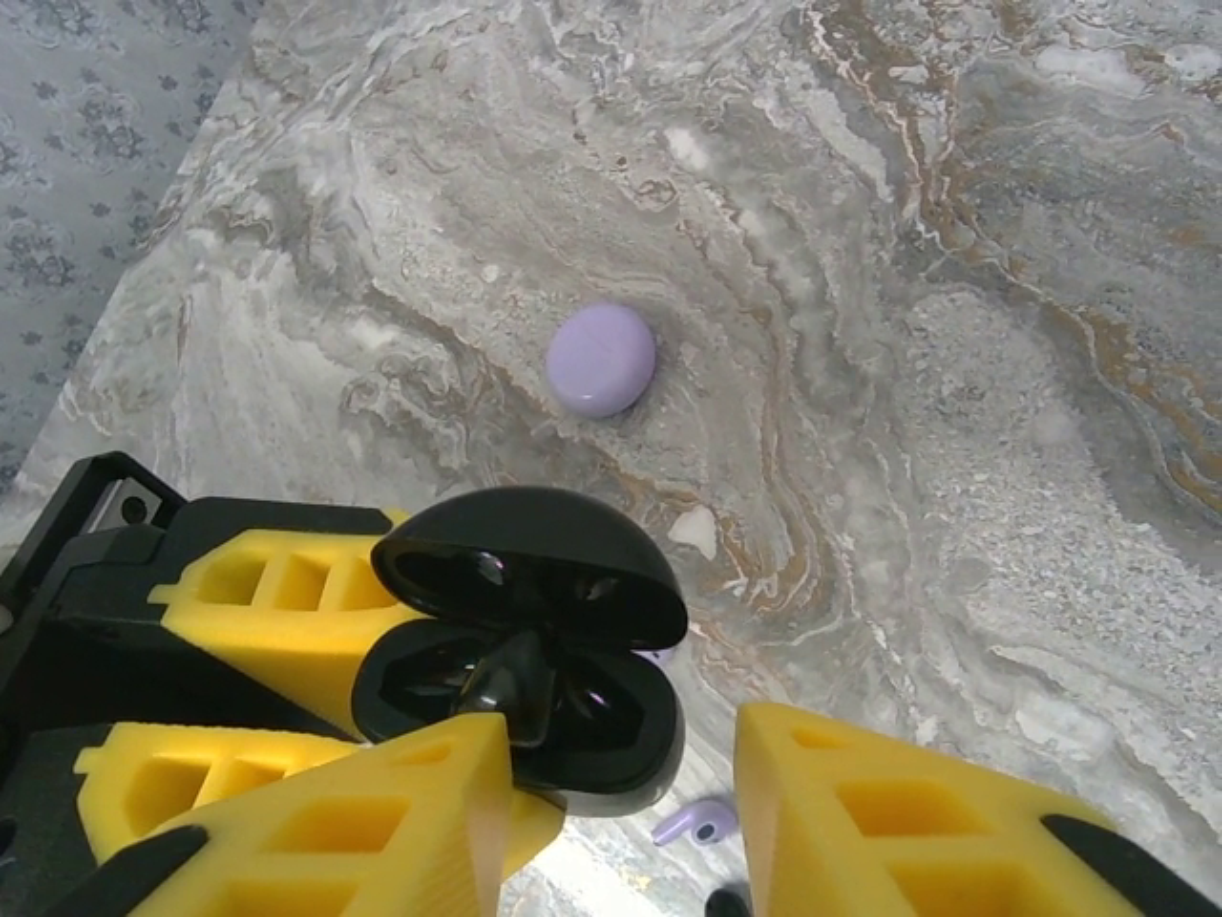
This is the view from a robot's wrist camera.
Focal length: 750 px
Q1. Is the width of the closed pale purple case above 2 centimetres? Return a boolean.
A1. true

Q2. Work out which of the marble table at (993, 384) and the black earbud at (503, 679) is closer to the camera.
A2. the black earbud

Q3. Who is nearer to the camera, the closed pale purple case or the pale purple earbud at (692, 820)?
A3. the pale purple earbud

